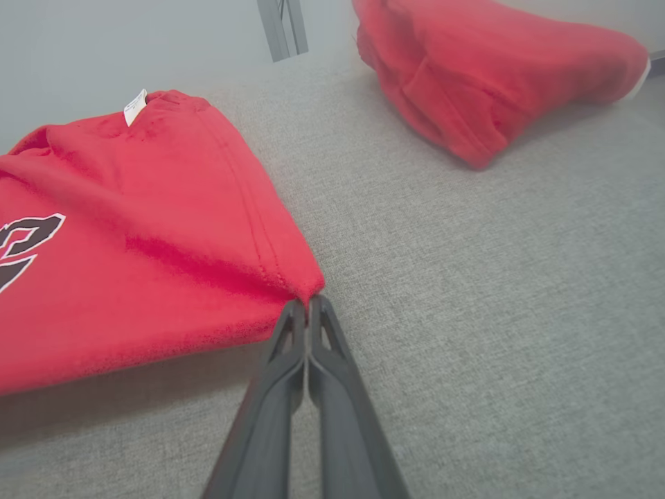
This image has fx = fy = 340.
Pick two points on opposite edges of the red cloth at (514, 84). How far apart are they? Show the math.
Real size ≈ 14.0 cm
Edge pixels: (380, 84), (637, 84)
Size in the image = 637 − 380 = 257 px
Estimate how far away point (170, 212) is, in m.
0.166
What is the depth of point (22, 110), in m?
0.573
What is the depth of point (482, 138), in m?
0.166
